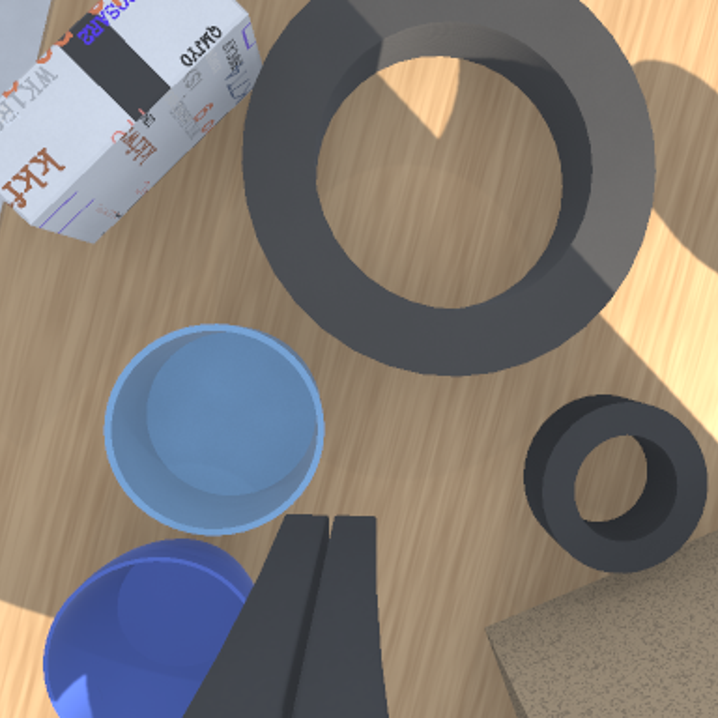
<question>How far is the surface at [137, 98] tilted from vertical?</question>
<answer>approximately 89 degrees</answer>
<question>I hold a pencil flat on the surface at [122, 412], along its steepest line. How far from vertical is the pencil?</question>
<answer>approximately 3 degrees</answer>
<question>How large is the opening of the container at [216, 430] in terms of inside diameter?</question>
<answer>approximately 51 mm</answer>
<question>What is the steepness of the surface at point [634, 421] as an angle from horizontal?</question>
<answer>approximately 0 degrees</answer>
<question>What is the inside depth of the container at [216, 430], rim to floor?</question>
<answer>approximately 28 mm</answer>
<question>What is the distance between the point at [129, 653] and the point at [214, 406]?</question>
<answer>approximately 75 mm</answer>
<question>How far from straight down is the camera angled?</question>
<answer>approximately 5 degrees</answer>
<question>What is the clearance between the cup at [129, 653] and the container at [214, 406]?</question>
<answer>approximately 4 mm</answer>
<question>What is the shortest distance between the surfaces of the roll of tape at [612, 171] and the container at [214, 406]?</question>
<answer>approximately 10 mm</answer>
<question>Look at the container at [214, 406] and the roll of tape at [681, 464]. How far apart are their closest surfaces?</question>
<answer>approximately 65 mm</answer>
